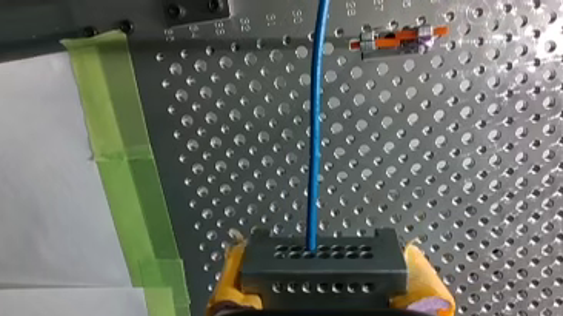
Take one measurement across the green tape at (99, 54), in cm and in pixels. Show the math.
True size ~ 4.9 cm
Opposite edges: (110, 205), (162, 191)
Size in the image = sqrt((162 - 110)**2 + (205 - 191)**2) = 54 px
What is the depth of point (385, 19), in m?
0.341
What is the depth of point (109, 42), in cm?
36.2
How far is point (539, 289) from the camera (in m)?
0.397
